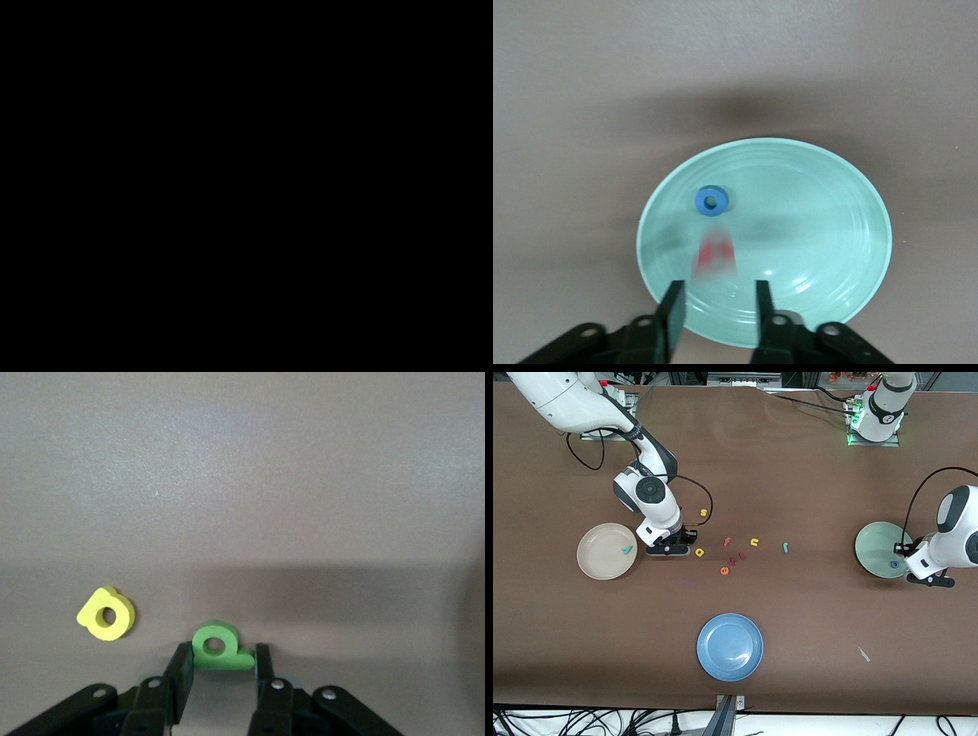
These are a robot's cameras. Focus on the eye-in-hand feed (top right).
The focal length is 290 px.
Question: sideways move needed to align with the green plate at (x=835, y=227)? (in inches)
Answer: 4 inches to the right

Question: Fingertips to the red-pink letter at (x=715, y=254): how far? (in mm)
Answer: Roughly 90 millimetres

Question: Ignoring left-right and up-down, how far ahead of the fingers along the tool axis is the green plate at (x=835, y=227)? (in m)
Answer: Roughly 0.08 metres

